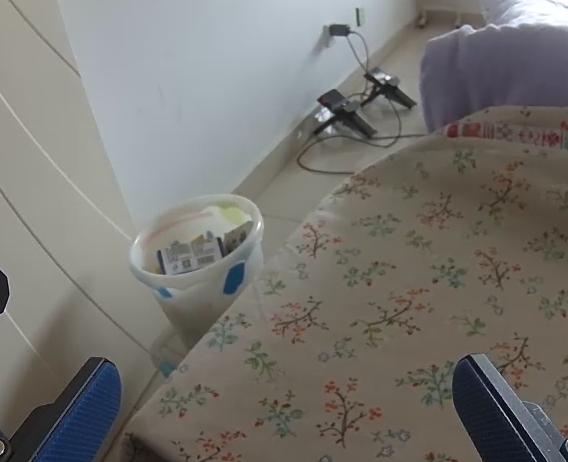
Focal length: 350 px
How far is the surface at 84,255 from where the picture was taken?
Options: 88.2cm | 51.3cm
51.3cm
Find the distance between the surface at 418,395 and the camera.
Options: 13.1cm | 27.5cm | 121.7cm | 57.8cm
27.5cm
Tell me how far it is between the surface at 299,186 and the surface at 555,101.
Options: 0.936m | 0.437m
0.936m
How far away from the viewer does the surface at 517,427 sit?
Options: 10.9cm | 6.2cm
6.2cm
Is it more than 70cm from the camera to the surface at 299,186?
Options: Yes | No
Yes
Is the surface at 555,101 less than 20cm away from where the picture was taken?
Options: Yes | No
No
